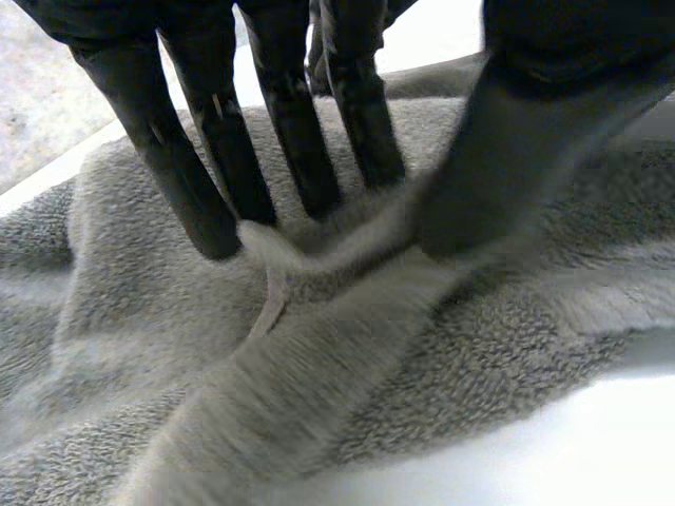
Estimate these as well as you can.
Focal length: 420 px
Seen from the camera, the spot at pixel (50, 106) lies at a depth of 68 cm.
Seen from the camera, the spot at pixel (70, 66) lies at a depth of 70 cm.
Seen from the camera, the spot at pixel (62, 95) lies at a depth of 69 cm.
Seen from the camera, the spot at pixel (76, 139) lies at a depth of 71 cm.
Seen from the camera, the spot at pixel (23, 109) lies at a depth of 65 cm.
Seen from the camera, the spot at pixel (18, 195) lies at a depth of 61 cm.
